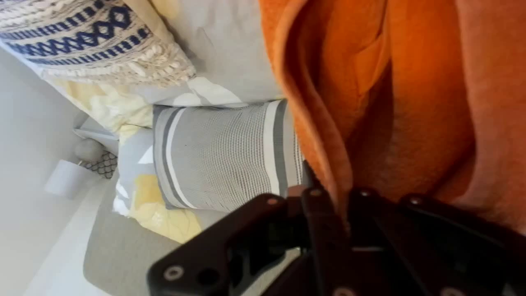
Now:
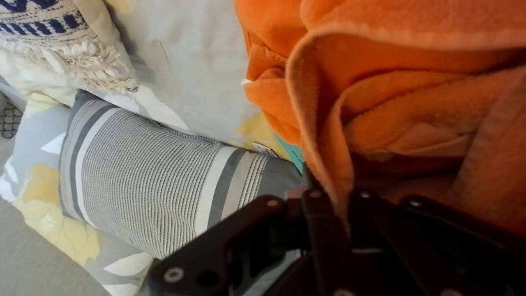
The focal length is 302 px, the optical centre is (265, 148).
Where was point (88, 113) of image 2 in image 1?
[165, 118]
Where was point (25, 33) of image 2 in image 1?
[116, 53]
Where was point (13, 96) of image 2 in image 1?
[107, 141]
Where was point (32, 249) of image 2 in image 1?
[150, 249]
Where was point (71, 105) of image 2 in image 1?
[151, 123]
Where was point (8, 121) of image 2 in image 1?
[107, 164]
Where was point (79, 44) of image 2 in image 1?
[151, 49]
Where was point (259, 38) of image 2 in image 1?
out of view
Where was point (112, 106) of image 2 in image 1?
[181, 108]
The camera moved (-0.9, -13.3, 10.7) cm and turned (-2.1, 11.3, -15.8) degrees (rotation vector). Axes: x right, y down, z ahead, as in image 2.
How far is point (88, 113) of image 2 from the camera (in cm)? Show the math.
Match in image 1: (165, 118)
Lens distortion: small
With the camera's turn undone = (165, 118) rotated by (2.1, -11.3, 15.8) degrees = (108, 66)
Shift in y = 66 − 113 = -47 px
Pixels from centre = 66 − 148 = -82 px
Depth = (focal length × move down − pixels from centre × move ahead) ÷ shift = (302 × (-13.3) − (-82) × 10.7) ÷ (-47) = (-4016.6 − (-877.4)) ÷ (-47) = -3139.2 ÷ (-47) = 66.8 cm
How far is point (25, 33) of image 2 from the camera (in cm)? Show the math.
Match in image 1: (116, 53)
Lens distortion: small
With the camera's turn undone = (116, 53) rotated by (2.1, -11.3, 15.8) degrees = (70, -23)
Shift in y = -23 − 33 = -56 px
Pixels from centre = -23 − 148 = -171 px
Depth = (focal length × move down − pixels from centre × move ahead) ÷ shift = (302 × (-13.3) − (-171) × 10.7) ÷ (-56) = (-4016.6 − (-1829.7)) ÷ (-56) = -2186.9 ÷ (-56) = 39.1 cm
